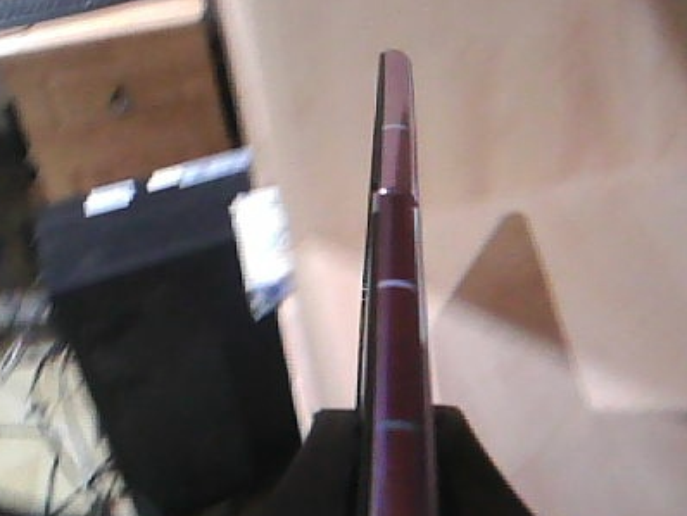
- Which is nearer in depth, pixel 315,249 or pixel 119,385?
- pixel 315,249
- Which is nearer in depth, pixel 596,446 or pixel 363,499?
- pixel 363,499
- Which is nearer in depth, pixel 522,249 or pixel 415,463?
- pixel 415,463
- depth of pixel 489,358
- 31.0 cm
- Length of the straight line joining pixel 315,249 and pixel 489,358?
- 10.3 cm
